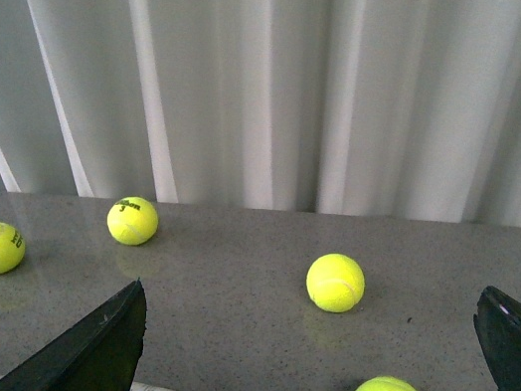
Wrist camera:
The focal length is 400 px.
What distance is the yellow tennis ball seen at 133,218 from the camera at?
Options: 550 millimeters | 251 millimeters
550 millimeters
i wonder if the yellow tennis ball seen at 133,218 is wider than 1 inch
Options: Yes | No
Yes
